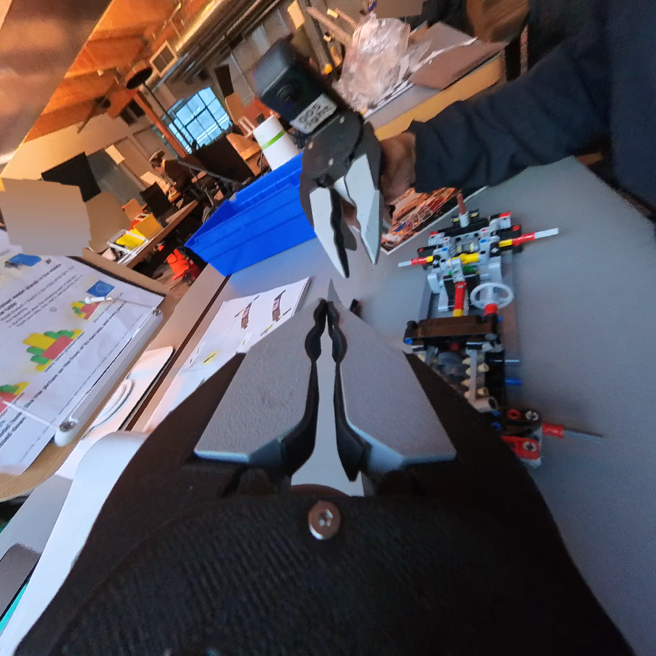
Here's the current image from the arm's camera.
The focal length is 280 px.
- Estimate how far from the lens the point at (37, 58) is.
- 3530 millimeters
- Figure out whether the point at (598, 124) or the point at (392, 83) is nearer the camera.
- The point at (598, 124)
- What is the depth value of the point at (597, 37)?
- 249 millimeters
- Which is nearer to the camera, would you say: the point at (282, 407) or the point at (493, 615)?
- The point at (493, 615)
- Give the 3D distance separating the point at (37, 58) and the point at (282, 407).
- 6148 millimeters
- From this vantage point, how far off is the point at (476, 14)?
- 2374 millimeters
